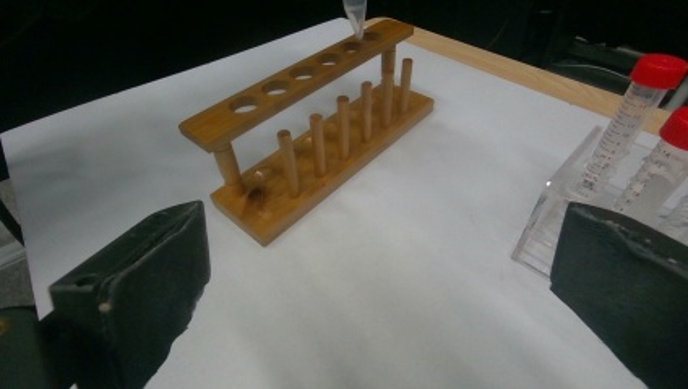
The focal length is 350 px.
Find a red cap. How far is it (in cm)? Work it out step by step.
Pixel: (661, 68)
Opposite edges: (655, 88), (662, 54)
Size in the image = sqrt((662 - 655)^2 + (88 - 54)^2) = 35 px
Actual size: about 1.9 cm
Depth = focal length * actual size / size in the image = 350 * 1.9 / 35 = 19.0 cm
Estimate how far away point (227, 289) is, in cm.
24.3
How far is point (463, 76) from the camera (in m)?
0.440
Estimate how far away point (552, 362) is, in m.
0.199
